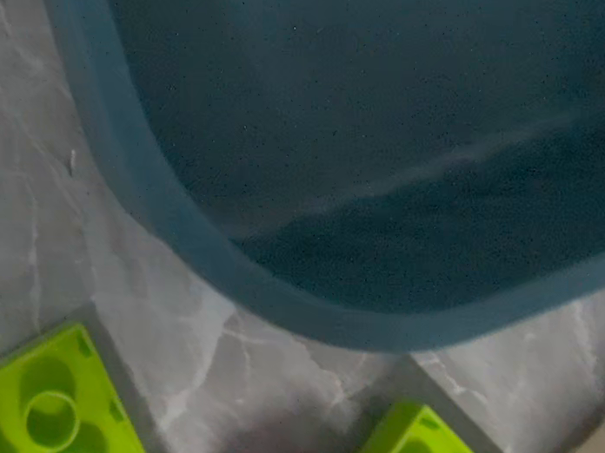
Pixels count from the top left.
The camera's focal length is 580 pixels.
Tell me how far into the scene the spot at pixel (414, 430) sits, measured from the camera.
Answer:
0.170 m
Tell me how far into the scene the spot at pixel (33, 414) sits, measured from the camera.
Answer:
0.119 m
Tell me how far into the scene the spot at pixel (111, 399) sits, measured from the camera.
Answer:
0.128 m
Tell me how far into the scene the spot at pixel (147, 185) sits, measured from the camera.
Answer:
0.075 m
